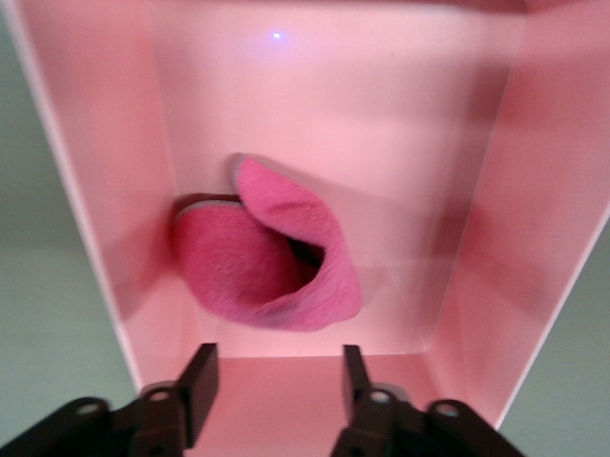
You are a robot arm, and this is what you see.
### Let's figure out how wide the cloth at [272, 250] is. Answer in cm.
9.9 cm

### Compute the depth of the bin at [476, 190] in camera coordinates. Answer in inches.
10.7 in

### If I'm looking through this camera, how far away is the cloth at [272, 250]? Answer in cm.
24.6 cm

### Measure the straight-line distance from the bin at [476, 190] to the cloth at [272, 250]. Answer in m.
0.157 m

